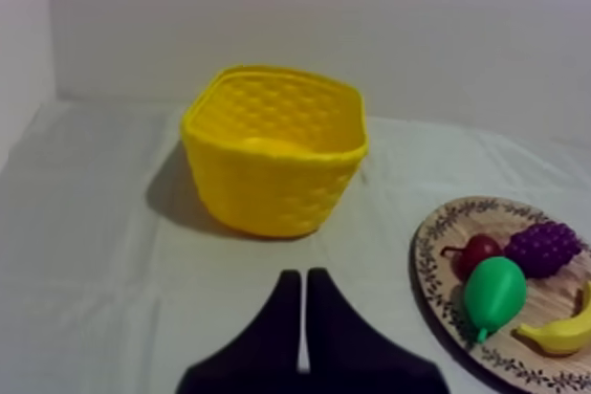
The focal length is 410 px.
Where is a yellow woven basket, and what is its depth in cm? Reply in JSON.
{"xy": [275, 135], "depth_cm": 59.5}
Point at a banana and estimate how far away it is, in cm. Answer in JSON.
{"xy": [568, 334], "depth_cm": 32.4}
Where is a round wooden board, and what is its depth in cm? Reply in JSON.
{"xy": [590, 371], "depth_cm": 31.4}
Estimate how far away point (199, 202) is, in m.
0.48
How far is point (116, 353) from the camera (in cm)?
30.2
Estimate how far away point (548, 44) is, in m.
0.66
